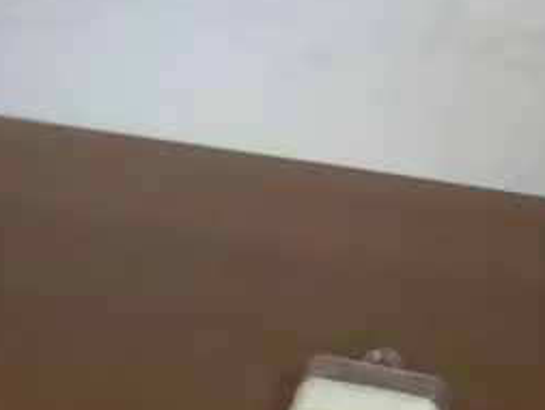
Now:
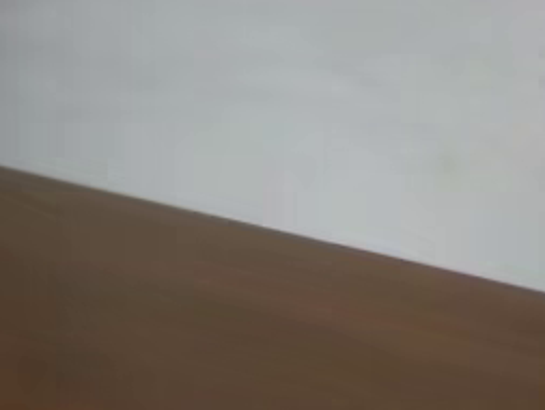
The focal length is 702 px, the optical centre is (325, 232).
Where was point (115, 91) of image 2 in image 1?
out of view
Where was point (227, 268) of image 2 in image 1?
[101, 181]
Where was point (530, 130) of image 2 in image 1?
[404, 14]
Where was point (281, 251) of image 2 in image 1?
[158, 159]
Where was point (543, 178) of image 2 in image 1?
[420, 63]
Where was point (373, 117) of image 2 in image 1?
[242, 10]
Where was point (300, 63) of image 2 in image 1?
out of view
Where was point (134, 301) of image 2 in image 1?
[0, 222]
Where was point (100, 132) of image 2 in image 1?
out of view
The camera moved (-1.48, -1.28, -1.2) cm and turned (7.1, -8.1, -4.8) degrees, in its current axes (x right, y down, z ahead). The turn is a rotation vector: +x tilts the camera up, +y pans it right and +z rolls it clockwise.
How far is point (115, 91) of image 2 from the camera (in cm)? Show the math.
In image 1: out of view, so can't triangulate
Estimated depth ≈ 68.3 cm
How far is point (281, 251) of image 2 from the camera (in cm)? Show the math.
In image 1: (158, 159)
Lens distortion: small
Without the rotation = (158, 159) rotated by (-7.1, 8.1, 4.8) degrees = (264, 238)
Shift in x = 264 - 281 = -17 px
Pixels from centre = 264 - 325 = -61 px
Depth = (focal length * move right - pixels from centre * move ahead) / shift = (702 * (-1.48) - (-61) * (-1.2)) / (-17) = (-1038.96 - 73.2) / (-17) = -1112.16 / (-17) = 65.4 cm
